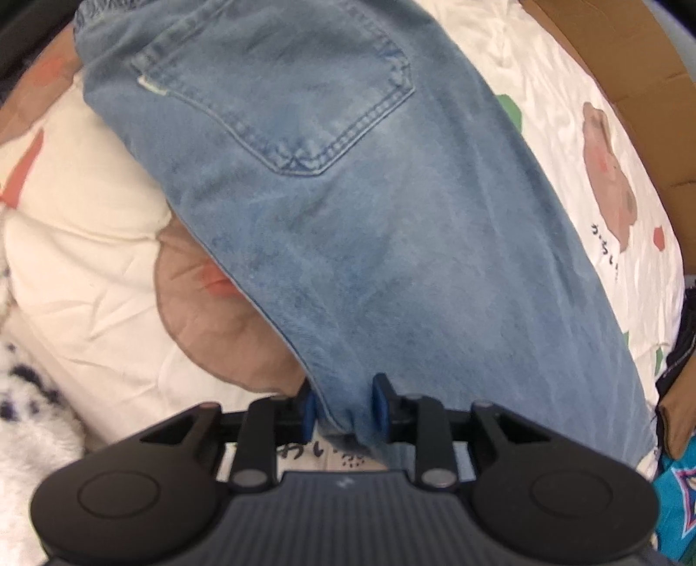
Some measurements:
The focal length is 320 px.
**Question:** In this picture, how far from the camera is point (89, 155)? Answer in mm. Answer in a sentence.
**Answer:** The camera is separated from point (89, 155) by 144 mm.

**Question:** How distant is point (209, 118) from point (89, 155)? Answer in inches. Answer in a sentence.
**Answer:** The estimated distance from point (209, 118) to point (89, 155) is 3.6 in.

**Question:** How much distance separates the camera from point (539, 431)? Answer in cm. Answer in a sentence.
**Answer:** From where the picture was taken, point (539, 431) is about 7.1 cm away.

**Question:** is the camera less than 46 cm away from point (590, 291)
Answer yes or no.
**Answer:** Yes.

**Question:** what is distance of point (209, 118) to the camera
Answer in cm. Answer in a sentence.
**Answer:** In camera coordinates, point (209, 118) has a depth of 15.5 cm.

